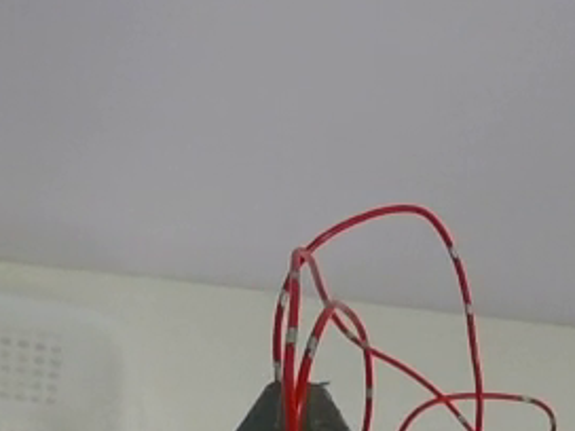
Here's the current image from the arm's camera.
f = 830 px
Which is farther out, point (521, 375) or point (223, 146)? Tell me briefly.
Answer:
Of point (521, 375) and point (223, 146), the more remote from the camera is point (521, 375).
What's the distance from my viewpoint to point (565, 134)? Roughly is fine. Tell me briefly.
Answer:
Point (565, 134) appears at a camera distance of 53 centimetres.
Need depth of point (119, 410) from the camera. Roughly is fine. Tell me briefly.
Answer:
From the lens, point (119, 410) is about 49 centimetres away.
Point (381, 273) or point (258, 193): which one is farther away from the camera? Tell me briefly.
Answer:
Checking point (381, 273) against point (258, 193), the farther from the camera turns out to be point (381, 273).
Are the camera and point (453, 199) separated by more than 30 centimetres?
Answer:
Yes
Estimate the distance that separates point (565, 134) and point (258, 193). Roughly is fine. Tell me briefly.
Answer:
In the real scene, point (565, 134) and point (258, 193) are separated by 20 centimetres, point to point.
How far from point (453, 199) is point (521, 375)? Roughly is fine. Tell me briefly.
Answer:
The real-world distance between point (521, 375) and point (453, 199) is approximately 21 centimetres.
